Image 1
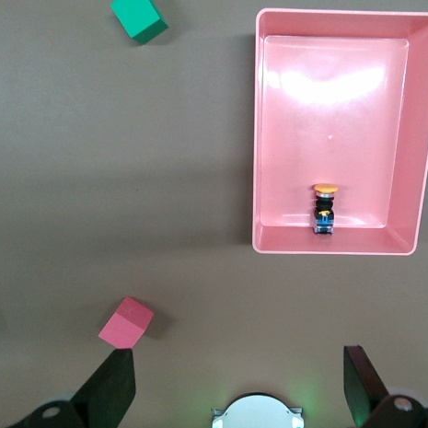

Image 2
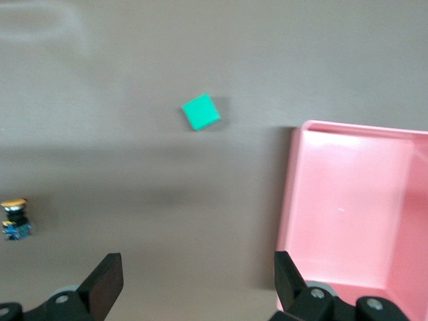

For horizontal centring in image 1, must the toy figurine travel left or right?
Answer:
left
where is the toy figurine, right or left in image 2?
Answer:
left
